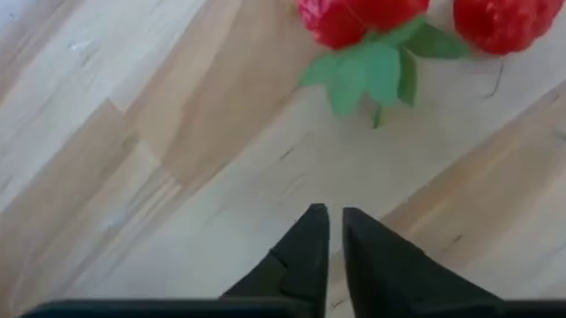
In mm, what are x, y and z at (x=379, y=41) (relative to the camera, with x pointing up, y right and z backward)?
(28, 23, -89)

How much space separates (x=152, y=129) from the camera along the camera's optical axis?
0.126 m

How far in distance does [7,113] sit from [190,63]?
2.86 inches

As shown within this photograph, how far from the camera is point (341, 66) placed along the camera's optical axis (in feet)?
0.313

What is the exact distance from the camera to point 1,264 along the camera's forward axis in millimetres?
151

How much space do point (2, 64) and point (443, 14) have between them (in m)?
0.145

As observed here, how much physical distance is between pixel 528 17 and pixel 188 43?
0.302 ft

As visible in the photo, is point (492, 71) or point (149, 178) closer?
point (492, 71)

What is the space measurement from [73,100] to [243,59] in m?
0.062

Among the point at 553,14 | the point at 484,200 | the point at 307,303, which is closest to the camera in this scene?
the point at 307,303

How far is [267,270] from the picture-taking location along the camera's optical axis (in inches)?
2.67

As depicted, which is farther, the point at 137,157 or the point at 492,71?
the point at 137,157

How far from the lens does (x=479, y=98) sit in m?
0.102

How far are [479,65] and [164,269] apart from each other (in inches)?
4.76

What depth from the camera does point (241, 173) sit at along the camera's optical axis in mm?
122

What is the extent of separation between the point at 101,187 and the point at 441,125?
114mm

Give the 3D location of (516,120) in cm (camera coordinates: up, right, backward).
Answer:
(1.1, 6.5, -10.1)

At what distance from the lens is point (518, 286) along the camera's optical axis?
0.109m

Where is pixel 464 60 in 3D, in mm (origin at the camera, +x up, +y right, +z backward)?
(27, 50, -101)

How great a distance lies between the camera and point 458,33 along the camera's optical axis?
97 millimetres

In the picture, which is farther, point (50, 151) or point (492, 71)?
point (50, 151)

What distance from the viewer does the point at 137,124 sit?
0.127m

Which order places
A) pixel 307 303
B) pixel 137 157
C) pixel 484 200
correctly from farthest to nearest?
pixel 137 157 → pixel 484 200 → pixel 307 303
